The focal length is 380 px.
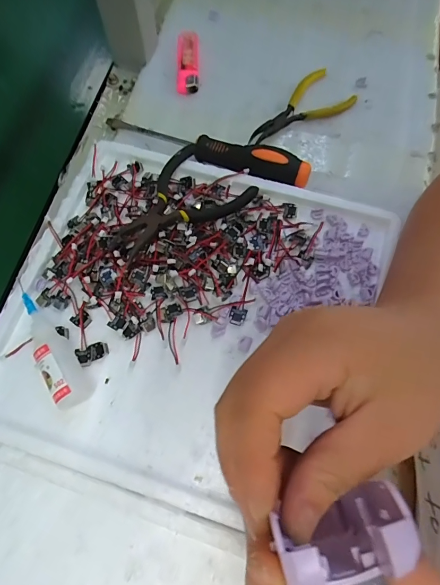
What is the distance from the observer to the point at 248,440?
13.1 centimetres

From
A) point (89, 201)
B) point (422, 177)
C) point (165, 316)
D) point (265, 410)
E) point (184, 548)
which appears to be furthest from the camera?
point (422, 177)

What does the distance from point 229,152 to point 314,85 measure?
152mm

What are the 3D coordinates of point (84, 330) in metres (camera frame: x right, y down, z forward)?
(-0.102, 0.029, 0.282)

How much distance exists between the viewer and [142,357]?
273 mm

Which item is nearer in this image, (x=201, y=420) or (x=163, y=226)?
(x=201, y=420)

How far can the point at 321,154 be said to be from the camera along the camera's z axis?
354 mm

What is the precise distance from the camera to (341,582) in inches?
5.08

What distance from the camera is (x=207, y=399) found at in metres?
0.264

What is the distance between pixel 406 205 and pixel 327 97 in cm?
15.8

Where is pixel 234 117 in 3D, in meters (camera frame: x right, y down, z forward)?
(0.014, -0.177, 0.378)

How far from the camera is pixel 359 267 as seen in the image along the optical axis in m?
0.298

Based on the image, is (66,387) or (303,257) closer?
(66,387)

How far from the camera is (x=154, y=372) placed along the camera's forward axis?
270mm

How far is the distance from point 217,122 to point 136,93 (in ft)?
0.295

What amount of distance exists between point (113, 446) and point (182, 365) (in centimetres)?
7.1

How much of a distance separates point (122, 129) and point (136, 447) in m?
0.288

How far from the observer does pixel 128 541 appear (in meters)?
0.233

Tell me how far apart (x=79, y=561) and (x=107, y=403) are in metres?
0.095

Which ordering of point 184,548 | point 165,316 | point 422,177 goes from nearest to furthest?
1. point 184,548
2. point 165,316
3. point 422,177

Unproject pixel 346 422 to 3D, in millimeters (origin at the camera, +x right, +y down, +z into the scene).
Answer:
(49, 50, 145)

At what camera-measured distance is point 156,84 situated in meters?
0.385

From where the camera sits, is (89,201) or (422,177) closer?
(89,201)
